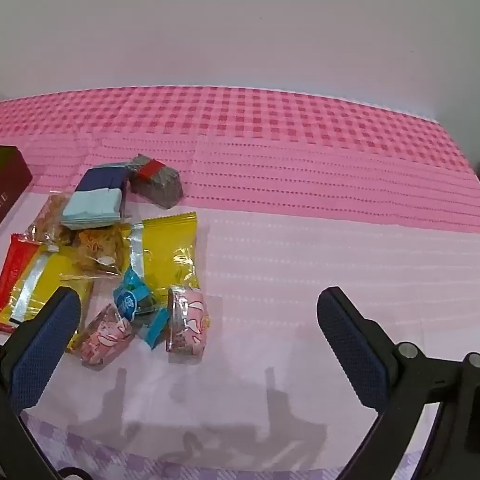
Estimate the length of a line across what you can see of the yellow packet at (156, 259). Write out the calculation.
True span ≈ 6.1 cm
Edge pixels: (122, 261), (194, 258)
Span in the image = sqrt((194 - 122)^2 + (261 - 258)^2) = 72 px
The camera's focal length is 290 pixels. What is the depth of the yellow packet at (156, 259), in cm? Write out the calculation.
Distance from the camera = focal length * true span / span in the image = 290 * 6.1 / 72 = 24.6 cm
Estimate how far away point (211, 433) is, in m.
0.156
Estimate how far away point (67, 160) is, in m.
0.372
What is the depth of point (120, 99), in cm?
48.9
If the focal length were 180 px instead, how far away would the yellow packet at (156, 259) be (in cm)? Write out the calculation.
Distance from the camera = focal length * true span / span in the image = 180 * 6.1 / 72 = 15.2 cm
